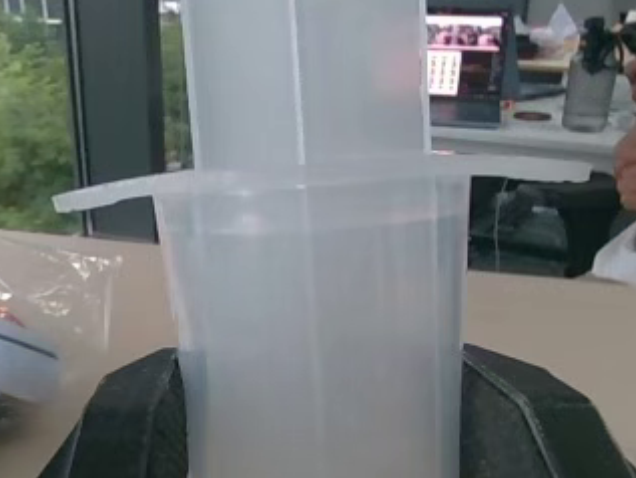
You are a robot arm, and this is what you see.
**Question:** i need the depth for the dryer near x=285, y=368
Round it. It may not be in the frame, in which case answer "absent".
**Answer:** absent

